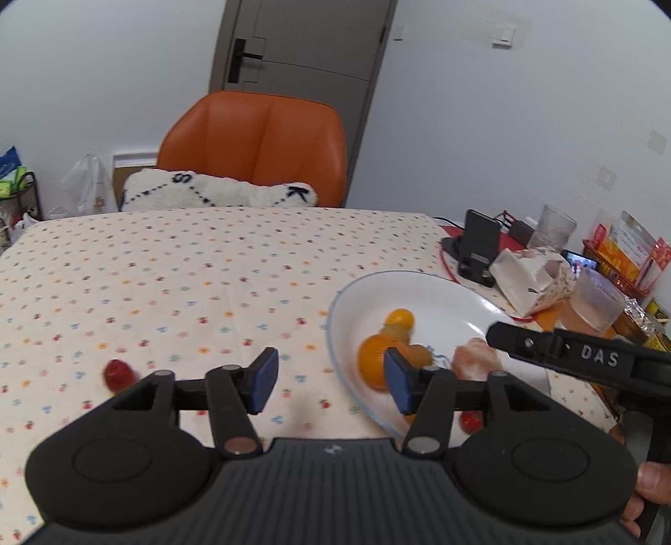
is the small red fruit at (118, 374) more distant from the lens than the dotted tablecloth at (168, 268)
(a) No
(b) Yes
(a) No
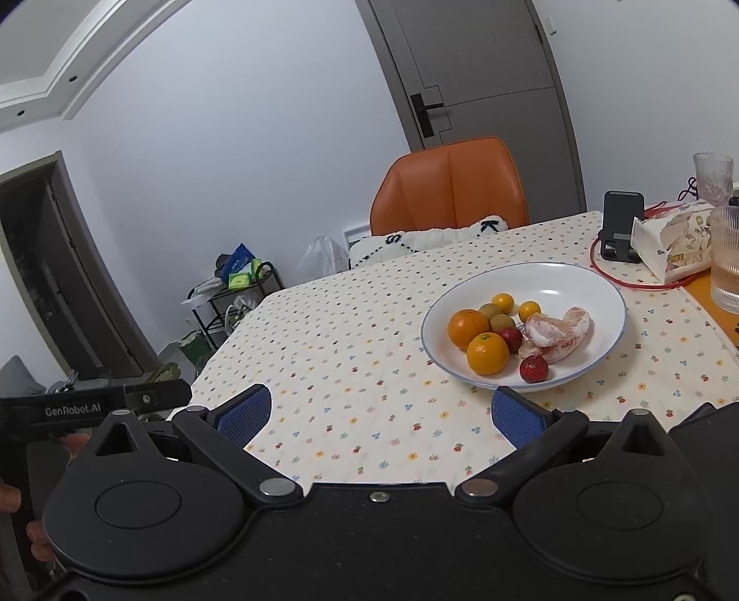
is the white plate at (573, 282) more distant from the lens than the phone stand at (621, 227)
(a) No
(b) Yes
(a) No
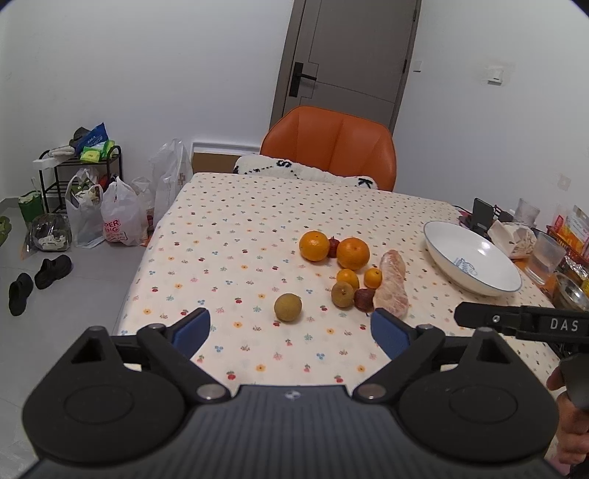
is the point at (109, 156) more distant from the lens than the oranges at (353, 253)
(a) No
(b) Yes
(b) Yes
